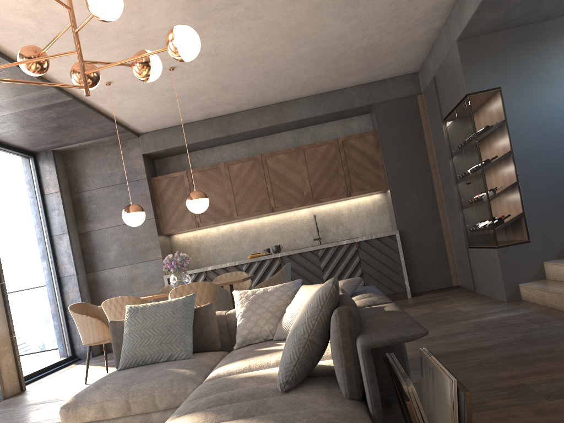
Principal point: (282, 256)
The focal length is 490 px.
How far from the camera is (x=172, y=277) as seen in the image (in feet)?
16.5

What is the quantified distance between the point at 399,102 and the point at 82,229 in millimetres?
4925

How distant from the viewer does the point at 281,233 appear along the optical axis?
24.4ft

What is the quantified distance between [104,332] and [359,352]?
150 inches

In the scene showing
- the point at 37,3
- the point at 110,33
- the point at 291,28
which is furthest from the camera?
the point at 291,28

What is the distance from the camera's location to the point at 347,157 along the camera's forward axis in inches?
275

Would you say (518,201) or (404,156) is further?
(404,156)

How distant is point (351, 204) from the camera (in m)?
7.34

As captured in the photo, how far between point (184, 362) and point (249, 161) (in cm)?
455

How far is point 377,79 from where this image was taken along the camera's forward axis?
22.1ft

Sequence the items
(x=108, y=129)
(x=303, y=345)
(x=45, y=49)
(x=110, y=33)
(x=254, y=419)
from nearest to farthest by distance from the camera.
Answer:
(x=254, y=419), (x=303, y=345), (x=45, y=49), (x=110, y=33), (x=108, y=129)

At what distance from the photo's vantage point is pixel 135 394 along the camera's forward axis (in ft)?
8.88

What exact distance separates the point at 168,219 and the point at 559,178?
5.06m

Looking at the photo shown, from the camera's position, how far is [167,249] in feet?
24.4

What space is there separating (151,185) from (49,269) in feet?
6.06

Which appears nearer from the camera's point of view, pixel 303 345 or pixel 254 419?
pixel 254 419

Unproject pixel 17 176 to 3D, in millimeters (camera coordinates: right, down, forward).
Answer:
(-3517, -1057, 6464)

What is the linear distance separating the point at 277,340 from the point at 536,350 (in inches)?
66.7

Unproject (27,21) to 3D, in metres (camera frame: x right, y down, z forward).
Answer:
(-1.95, -1.80, 3.73)

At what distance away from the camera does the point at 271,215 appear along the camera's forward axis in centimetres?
745

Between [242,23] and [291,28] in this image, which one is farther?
[291,28]

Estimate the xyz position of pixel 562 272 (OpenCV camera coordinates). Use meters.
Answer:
(2.67, 0.16, 4.64)

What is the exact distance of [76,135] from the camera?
6493mm
